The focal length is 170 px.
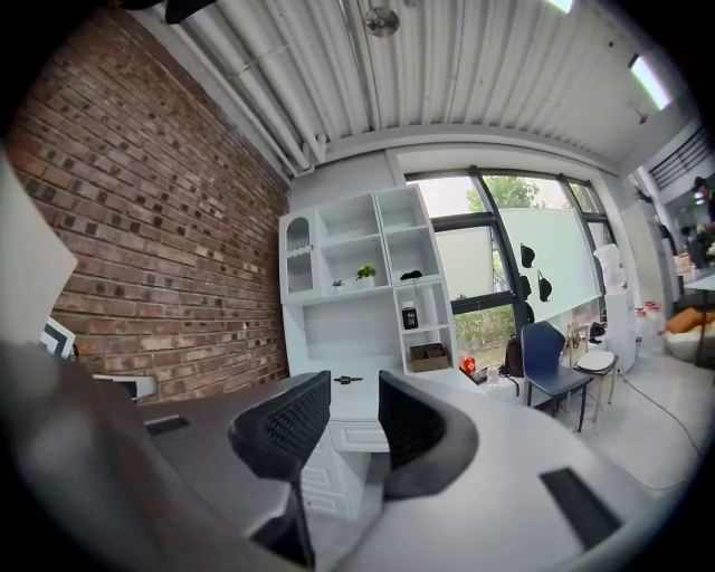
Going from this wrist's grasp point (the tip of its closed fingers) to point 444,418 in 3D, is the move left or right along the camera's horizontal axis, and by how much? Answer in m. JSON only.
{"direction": "right", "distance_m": 0.038}

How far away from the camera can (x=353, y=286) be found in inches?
38.89

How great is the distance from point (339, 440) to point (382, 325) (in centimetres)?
80.1

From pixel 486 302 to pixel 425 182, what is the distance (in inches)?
56.73

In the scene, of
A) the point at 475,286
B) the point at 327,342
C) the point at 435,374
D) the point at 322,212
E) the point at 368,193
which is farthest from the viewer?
the point at 475,286

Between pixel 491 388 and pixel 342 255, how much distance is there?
1.57 meters

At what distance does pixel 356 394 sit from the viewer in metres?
0.71

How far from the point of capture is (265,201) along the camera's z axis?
3.720 feet

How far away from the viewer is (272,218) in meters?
1.21

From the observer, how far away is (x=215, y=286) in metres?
0.68

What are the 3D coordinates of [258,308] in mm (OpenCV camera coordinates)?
(-611, 126, 967)

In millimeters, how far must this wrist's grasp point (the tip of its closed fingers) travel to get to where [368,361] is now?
1086

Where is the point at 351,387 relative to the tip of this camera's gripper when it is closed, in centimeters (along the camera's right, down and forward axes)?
(-2.0, 46.0, 70.2)

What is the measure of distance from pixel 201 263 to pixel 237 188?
22.34 inches

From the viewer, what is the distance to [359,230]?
125.3 centimetres

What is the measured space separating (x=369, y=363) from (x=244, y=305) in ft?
2.84

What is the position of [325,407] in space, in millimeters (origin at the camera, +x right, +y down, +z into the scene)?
(-20, 78, 97)

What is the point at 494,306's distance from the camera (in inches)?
51.29

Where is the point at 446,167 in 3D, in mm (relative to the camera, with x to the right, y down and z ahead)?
(1023, -1389, 1546)

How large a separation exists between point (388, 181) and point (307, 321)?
1413 mm

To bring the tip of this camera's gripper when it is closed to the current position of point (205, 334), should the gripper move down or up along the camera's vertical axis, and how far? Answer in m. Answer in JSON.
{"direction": "down", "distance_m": 0.149}

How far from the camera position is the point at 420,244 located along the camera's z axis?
1123mm

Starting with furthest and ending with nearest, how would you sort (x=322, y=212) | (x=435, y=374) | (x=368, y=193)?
(x=322, y=212), (x=368, y=193), (x=435, y=374)

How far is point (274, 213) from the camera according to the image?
1247 mm

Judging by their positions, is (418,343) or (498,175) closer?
(418,343)

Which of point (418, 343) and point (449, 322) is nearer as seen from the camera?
point (449, 322)

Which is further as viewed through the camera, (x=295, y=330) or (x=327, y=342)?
(x=327, y=342)
